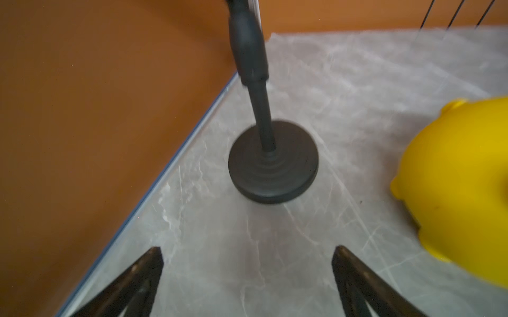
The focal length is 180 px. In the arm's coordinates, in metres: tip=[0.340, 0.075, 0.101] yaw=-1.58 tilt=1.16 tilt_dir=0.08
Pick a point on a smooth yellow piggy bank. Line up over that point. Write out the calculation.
Smooth yellow piggy bank: pixel (450, 181)
Where the gripper would land: (267, 277)
Gap right in the image ≈ 0.120 m
Gap up in the image ≈ 0.034 m
Image right, in the arm's axes = (cos(yaw), sin(yaw)) = (cos(-1.58), sin(-1.58)) = (-0.009, -1.000)
Image up, in the arm's axes = (-sin(yaw), cos(yaw)) = (1.000, -0.009)
Move = gap right × image right + gap up × image up = 0.120 × (-0.009, -1.000) + 0.034 × (1.000, -0.009) = (0.033, -0.120) m
Goal = tip + move = (0.340, 0.075) + (0.033, -0.120) = (0.373, -0.045) m
Distance to move = √(0.033² + (-0.120)²) = 0.124 m
Already lined up (within 0.02 m)? 0.124 ≥ 0.02, so no
